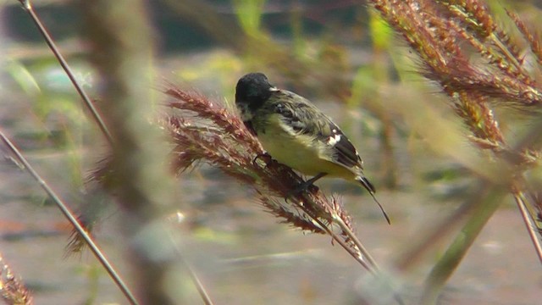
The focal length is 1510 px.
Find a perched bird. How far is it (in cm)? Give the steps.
Location: (298, 132)
Endpoints: (237, 85), (388, 219)
Apparent size = sqrt((388 - 237)**2 + (219 - 85)**2) = 202 px
Actual size ~ 11.2 cm
Depth = focal length * actual size / apparent size = 1510 * 11.2 / 202 = 83.7 cm
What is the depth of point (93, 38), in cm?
42.0
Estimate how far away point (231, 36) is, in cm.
43.8
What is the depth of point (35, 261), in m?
1.098
